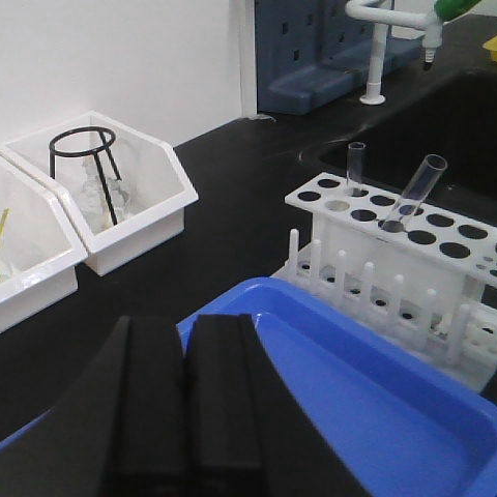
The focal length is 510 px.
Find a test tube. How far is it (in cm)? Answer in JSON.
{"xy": [434, 165], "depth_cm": 40.3}
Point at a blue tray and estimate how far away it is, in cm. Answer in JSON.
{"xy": [415, 434], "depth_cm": 39.3}
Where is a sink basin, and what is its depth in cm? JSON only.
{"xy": [470, 121], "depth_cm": 102.4}
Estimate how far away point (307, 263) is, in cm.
56.9
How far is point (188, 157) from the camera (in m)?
0.835
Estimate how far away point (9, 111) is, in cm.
66.9
